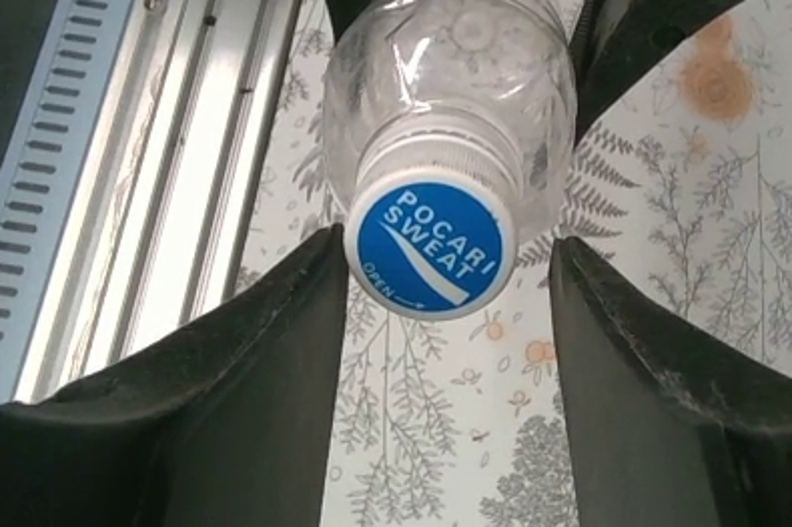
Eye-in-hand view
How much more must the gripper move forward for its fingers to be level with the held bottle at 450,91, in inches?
1.1
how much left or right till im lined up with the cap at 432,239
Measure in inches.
0.1 left
